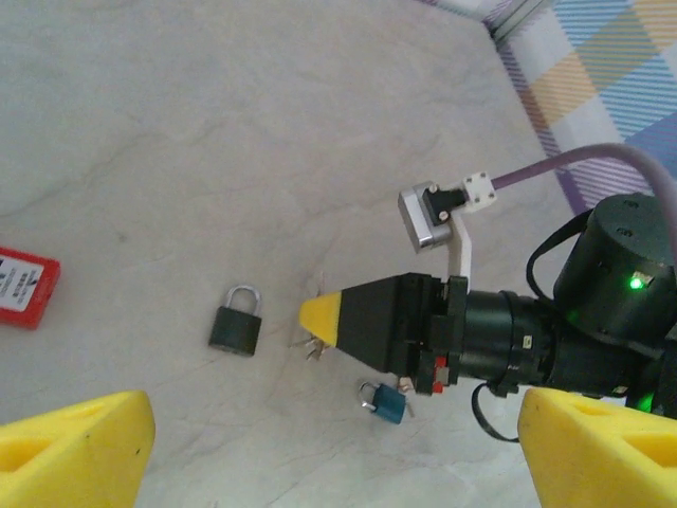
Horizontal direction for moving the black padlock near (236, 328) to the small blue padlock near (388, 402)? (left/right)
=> right
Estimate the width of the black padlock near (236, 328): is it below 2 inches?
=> yes
